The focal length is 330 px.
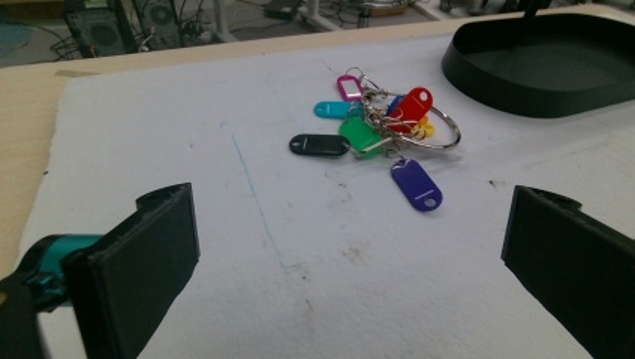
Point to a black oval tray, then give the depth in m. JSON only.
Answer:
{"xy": [545, 63], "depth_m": 0.397}

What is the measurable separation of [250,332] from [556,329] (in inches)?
6.36

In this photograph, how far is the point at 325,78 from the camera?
33.9 cm

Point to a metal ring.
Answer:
[382, 127]

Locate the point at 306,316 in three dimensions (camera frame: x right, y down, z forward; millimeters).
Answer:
(-6, 72, 170)

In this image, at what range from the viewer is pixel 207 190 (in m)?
0.226

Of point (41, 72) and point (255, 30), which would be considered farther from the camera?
point (255, 30)

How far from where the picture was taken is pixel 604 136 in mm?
297

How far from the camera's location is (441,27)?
50.1 centimetres

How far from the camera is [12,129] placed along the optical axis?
28.5cm

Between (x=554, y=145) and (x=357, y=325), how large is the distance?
0.800 feet

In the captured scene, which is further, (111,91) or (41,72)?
(41,72)

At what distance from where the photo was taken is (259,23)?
2.042 metres

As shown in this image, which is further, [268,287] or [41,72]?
[41,72]

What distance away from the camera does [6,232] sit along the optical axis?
213mm

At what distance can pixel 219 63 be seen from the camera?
0.349m

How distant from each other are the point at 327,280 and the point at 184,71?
0.267 m

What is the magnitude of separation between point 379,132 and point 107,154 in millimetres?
208

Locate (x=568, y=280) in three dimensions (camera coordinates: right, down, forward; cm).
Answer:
(5.7, 2.3, 7.4)
